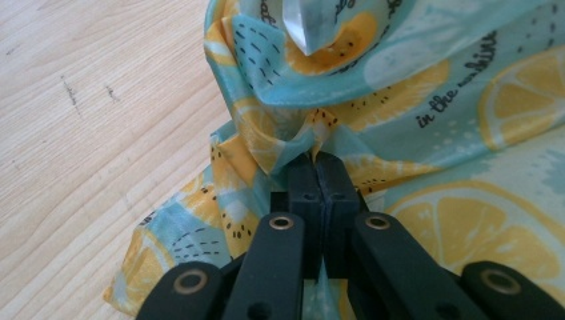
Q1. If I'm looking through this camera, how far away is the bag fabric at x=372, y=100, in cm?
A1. 11.7

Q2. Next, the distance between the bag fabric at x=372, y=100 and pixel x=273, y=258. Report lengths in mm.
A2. 81

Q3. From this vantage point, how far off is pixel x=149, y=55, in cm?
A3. 17.6

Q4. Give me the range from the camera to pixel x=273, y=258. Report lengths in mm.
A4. 61

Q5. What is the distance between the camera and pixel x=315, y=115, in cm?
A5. 9.7

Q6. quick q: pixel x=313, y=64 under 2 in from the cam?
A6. No.

